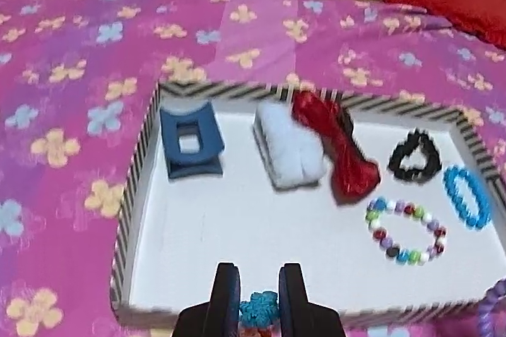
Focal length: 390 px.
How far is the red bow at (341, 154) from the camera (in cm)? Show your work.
True size ≈ 10.8 cm
Opposite edges: (307, 89), (364, 198)
Apparent size = √((364 - 307)² + (198 - 89)²) = 123 px
Depth = focal length · true size / apparent size = 390 · 10.8 / 123 = 34.2 cm
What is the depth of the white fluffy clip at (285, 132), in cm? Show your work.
True size ≈ 7.8 cm
Opposite edges: (274, 101), (304, 186)
Apparent size = √((304 - 274)² + (186 - 101)²) = 90 px
Depth = focal length · true size / apparent size = 390 · 7.8 / 90 = 33.8 cm
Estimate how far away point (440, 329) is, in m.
0.253
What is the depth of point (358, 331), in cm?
24.8
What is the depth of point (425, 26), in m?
0.619
